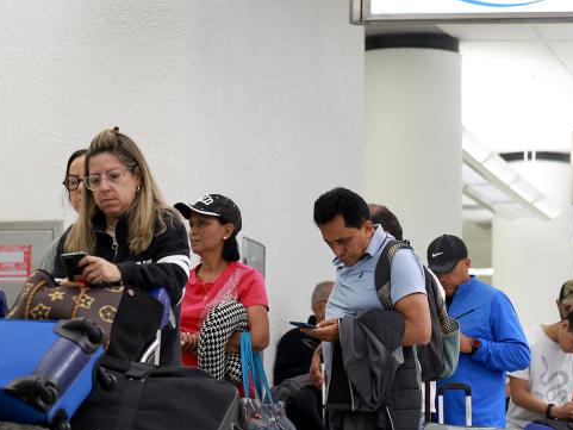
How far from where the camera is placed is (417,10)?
28.7ft

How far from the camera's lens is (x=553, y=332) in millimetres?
8561

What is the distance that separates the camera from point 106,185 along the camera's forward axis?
549cm

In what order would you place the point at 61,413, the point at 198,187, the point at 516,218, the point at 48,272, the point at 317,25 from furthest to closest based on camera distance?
the point at 516,218
the point at 317,25
the point at 198,187
the point at 48,272
the point at 61,413

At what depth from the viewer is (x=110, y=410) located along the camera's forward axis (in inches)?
188

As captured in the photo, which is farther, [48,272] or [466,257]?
[466,257]

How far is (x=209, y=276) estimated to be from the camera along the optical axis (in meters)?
6.89

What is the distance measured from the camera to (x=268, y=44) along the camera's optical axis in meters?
10.0

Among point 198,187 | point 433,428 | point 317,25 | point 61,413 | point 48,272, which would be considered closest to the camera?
point 61,413

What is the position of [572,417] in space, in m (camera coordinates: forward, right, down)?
(8.20, 1.29, 0.91)

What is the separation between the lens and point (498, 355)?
7.47 metres

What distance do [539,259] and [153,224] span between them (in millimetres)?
15104

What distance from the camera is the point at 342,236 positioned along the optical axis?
639 cm

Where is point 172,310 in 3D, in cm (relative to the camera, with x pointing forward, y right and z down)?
(545, -34, 29)

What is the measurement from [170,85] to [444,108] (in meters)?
4.99

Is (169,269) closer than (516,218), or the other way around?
(169,269)

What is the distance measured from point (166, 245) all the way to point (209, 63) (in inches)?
144

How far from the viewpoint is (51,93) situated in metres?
8.78

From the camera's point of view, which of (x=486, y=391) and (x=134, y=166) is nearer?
(x=134, y=166)

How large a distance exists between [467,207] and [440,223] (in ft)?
31.5

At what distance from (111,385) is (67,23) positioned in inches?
169

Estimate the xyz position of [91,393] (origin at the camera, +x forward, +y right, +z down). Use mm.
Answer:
(4789, -518, 474)

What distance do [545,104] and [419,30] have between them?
3.96 m
